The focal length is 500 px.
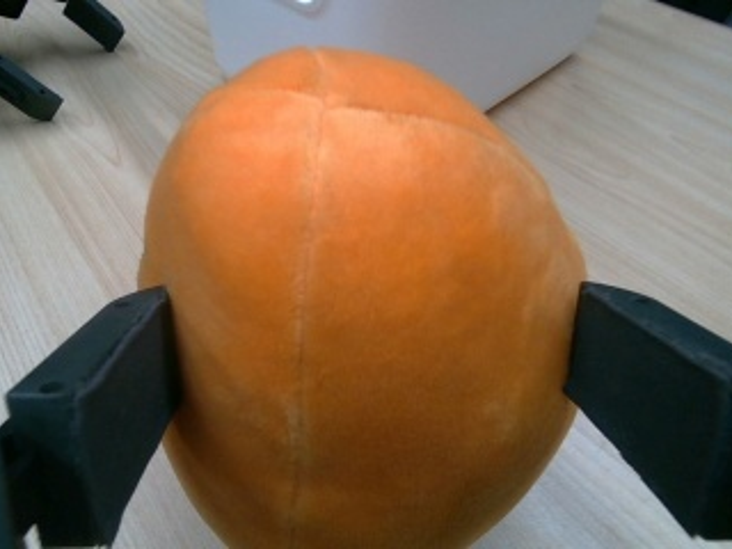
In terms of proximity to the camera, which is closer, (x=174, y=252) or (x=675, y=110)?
(x=174, y=252)

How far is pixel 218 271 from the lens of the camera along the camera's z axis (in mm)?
75

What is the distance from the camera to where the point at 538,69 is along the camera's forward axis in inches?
13.94

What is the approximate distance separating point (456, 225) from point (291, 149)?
1.07 inches

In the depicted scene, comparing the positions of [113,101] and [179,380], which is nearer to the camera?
[179,380]

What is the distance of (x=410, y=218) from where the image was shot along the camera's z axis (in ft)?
0.242

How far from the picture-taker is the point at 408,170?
0.243 feet

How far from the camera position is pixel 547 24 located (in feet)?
1.069

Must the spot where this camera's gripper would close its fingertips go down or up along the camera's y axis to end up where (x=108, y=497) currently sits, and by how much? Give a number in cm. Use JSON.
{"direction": "down", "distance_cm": 2.1}

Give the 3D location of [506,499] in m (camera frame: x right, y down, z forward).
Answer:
(0.026, 0.042, 0.094)

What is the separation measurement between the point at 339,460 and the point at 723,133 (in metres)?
0.366

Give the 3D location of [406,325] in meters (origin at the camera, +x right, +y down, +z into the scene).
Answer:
(0.006, 0.008, 0.075)

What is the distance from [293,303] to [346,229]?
0.013 metres

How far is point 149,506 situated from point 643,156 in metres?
0.323

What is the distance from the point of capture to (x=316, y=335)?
73 mm

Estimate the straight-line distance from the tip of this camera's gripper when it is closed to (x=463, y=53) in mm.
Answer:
207

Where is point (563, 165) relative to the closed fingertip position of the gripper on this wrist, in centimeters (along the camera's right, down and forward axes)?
(11.6, -7.3, 19.1)

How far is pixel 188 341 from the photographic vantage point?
0.083 m

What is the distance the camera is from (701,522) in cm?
7.0

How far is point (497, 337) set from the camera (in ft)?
0.271

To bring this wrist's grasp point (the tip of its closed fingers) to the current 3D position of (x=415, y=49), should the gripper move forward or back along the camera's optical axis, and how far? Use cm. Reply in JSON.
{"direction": "forward", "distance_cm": 12.5}

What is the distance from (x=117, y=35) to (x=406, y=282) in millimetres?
389

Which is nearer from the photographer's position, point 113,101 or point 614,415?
point 614,415

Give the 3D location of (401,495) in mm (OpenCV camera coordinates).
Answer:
(6, 37, 83)

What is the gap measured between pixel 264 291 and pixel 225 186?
0.68 inches
